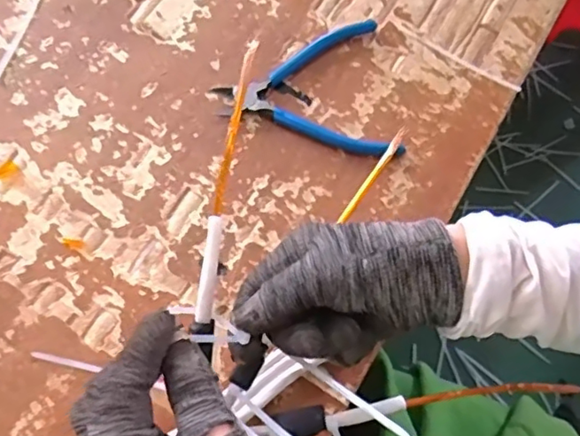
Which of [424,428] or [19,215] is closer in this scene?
[19,215]

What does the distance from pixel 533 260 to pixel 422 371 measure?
0.960ft

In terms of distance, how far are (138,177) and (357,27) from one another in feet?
0.723

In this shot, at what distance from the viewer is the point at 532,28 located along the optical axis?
0.490 metres

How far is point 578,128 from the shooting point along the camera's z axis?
1.302 meters

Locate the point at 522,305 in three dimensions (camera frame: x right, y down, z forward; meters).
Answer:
(0.122, 0.046, 0.303)

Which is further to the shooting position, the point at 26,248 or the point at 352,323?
the point at 26,248

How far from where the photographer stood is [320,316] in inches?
12.67

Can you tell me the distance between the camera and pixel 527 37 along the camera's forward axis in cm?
48.8

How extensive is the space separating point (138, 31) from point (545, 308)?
0.374m

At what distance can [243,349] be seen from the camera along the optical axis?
0.315 m

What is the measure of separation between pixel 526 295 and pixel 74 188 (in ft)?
1.049

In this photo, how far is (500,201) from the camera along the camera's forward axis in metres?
1.257

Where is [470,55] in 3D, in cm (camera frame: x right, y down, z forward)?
(15.1, -13.6, 48.2)

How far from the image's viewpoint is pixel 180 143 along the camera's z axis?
447 millimetres

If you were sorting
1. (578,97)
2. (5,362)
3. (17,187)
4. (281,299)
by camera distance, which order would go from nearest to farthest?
(281,299) → (5,362) → (17,187) → (578,97)

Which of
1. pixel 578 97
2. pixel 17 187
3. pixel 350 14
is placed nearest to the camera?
pixel 17 187

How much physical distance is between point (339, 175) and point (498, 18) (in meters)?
0.203

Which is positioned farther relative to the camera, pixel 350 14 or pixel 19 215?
pixel 350 14

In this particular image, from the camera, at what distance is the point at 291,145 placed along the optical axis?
44.8 centimetres

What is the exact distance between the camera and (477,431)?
49.9 centimetres

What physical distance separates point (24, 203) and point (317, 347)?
0.849 feet

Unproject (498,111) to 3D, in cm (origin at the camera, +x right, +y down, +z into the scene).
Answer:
(16.7, -8.5, 46.1)
